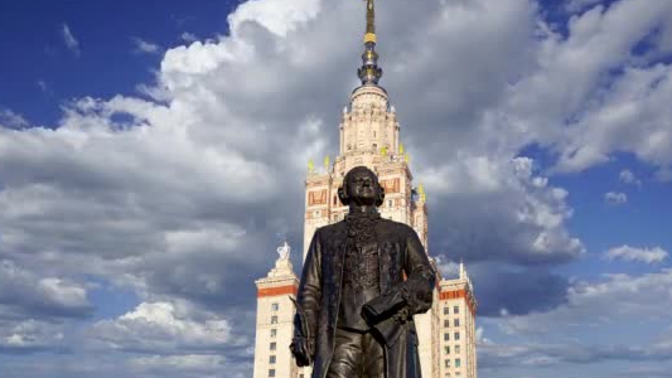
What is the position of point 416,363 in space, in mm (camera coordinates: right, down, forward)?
(1292, 2797, 10640)

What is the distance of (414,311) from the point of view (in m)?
10.5

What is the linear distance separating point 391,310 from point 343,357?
107cm

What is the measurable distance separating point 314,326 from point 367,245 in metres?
1.62

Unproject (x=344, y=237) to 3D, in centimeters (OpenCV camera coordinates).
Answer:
(15, 83, 1143)

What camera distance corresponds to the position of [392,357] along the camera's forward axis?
10.3 metres

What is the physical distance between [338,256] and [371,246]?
579 millimetres

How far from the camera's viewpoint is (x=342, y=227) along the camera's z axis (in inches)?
458

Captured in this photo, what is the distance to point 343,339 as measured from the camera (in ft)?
35.1

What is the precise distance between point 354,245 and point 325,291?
925mm

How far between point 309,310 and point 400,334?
156 centimetres

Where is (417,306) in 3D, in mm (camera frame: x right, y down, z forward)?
(1301, 1872, 10542)

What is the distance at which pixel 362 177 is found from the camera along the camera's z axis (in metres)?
11.8

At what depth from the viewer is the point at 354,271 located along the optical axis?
1113 centimetres

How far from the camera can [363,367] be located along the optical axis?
10.6 metres

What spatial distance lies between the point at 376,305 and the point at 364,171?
260 cm

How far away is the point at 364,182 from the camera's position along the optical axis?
1170 cm

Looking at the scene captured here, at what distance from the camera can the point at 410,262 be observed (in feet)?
37.1
